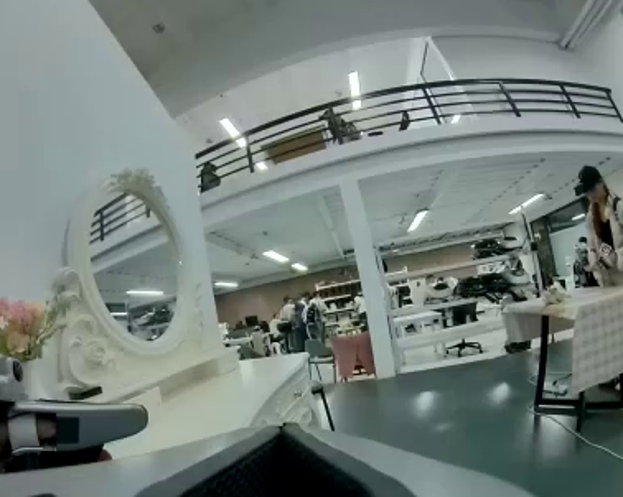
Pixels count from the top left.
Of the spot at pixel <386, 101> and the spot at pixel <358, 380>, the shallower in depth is the spot at pixel <358, 380>.
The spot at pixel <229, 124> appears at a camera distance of 4.05 m.
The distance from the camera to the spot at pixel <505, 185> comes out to 3.56 m.
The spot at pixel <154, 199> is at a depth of 0.91 m.
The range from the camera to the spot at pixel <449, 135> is 2.88 m.
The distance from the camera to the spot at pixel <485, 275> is 2.73 m.
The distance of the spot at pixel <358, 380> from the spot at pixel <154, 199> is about 2.79 m.
